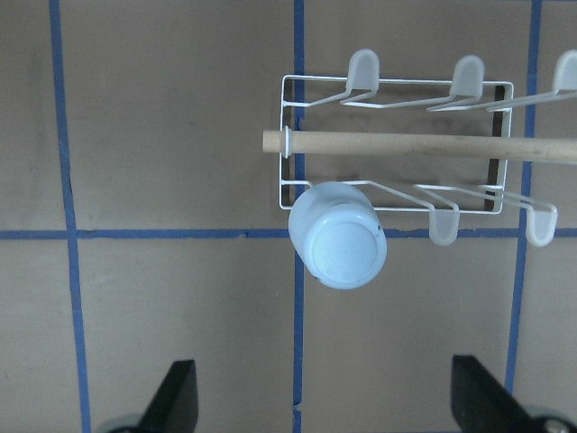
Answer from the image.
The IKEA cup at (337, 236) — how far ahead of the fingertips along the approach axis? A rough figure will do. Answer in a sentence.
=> To be level with the IKEA cup at (337, 236), the gripper must still advance 5 in.
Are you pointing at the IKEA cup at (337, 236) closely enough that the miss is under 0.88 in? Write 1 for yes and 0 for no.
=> 0
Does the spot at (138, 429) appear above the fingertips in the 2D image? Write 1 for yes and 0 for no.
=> 0.
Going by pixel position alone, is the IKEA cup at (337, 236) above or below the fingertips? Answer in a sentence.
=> In the photo, the IKEA cup at (337, 236) is above the fingertips.
